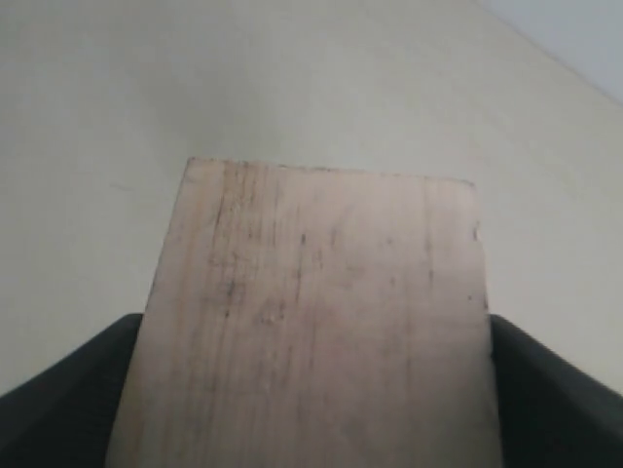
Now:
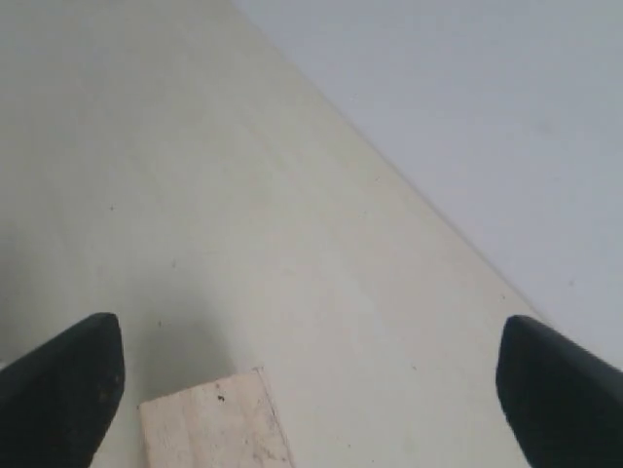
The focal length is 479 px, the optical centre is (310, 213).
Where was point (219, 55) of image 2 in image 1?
[413, 15]
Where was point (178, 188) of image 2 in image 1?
[402, 158]
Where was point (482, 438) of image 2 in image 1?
out of view
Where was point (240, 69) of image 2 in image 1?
[437, 26]
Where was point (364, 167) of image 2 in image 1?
[590, 110]
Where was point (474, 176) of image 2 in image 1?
out of view
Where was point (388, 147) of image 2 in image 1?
[621, 86]
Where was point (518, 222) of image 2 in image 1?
out of view
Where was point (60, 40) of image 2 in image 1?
[272, 32]
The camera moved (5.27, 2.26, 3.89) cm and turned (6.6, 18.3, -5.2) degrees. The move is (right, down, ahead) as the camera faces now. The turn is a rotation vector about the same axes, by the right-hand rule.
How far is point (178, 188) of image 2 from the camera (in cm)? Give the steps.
In image 1: (402, 158)
Lens distortion: small
With the camera's turn undone = (402, 158) rotated by (-6.6, -18.3, 5.2) degrees = (250, 216)
Shift in x = 250 − 178 = 72 px
Pixels from centre = 250 − 310 = -60 px
Depth = (focal length × move right − pixels from centre × move ahead) ÷ shift = (479 × 5.27 − (-60) × 3.89) ÷ 72 = (2524.33 − (-233.4)) ÷ 72 = 2757.73 ÷ 72 = 38.3 cm
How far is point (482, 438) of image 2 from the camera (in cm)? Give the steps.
In image 1: out of view, so can't triangulate
Depth ≈ 29.8 cm
